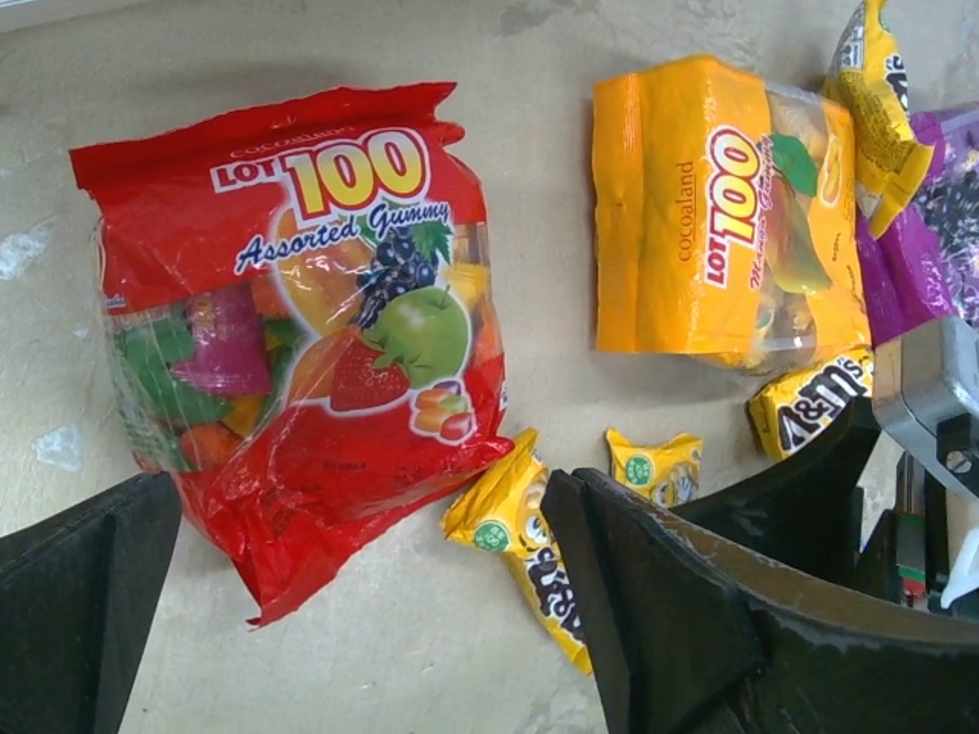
Prompt: In a horizontally flipped, selfie-style version of this photo, is the small yellow packet seen at [657, 470] on the left or right?
Response: Left.

Prompt: Suppose the photo fades out column by column, beginning on the left. Is the red bag seen at [309, 366] gone before the middle of the picture?
Response: Yes.

